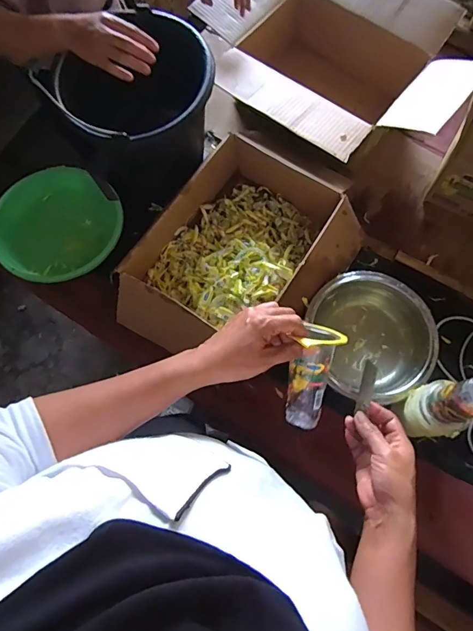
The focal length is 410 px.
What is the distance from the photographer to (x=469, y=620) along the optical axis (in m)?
0.893

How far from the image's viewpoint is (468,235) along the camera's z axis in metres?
0.812

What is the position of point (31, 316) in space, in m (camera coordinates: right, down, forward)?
(-0.734, 0.002, 1.500)

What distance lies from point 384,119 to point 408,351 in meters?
0.425

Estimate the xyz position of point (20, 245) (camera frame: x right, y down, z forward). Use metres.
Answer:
(-0.395, -0.129, 0.763)

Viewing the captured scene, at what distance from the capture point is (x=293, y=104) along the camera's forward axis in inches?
29.52

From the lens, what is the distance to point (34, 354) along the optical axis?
1.453 meters

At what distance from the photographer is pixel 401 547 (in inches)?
16.78

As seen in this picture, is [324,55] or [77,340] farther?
[77,340]

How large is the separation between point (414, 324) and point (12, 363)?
4.262 feet

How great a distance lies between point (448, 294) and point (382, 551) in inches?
21.96

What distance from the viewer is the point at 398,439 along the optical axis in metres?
0.495

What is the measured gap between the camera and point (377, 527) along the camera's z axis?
0.448 m

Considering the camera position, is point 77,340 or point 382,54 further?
point 77,340

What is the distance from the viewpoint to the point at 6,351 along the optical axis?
134.9cm

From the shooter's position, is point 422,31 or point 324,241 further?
point 422,31

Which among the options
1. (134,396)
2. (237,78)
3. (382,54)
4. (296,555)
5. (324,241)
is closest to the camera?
(296,555)

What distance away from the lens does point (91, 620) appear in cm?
18.8

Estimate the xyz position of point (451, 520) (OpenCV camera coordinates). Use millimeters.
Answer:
(339, 322, 647)

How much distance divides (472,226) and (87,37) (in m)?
0.757

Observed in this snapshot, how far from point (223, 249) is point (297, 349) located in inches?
14.47

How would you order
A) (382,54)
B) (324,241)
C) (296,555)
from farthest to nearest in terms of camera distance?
1. (382,54)
2. (324,241)
3. (296,555)

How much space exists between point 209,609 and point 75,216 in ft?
2.374
